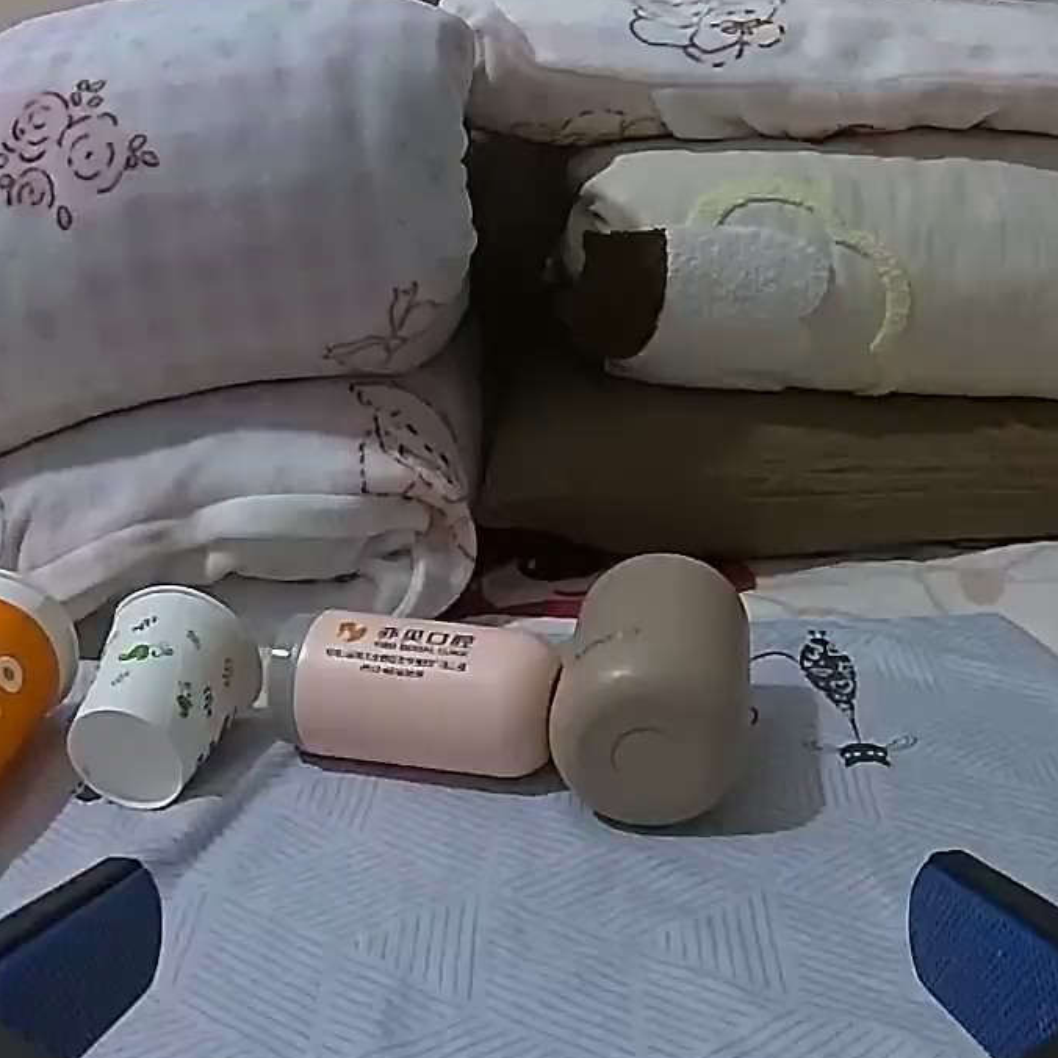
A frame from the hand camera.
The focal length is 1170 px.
Input: Imagine someone sliding the beige bottle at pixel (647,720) over to the grey-blue cloth at pixel (404,982). Right or left, in the image? Return JSON.
Output: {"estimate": "left"}
Input: is the beige bottle too wide for a gripper opening of 4cm? Return JSON.
Output: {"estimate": true}
Input: In the image, does the beige bottle appear up or down from the grey-blue cloth at pixel (404,982)? Return JSON.
Output: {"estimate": "up"}
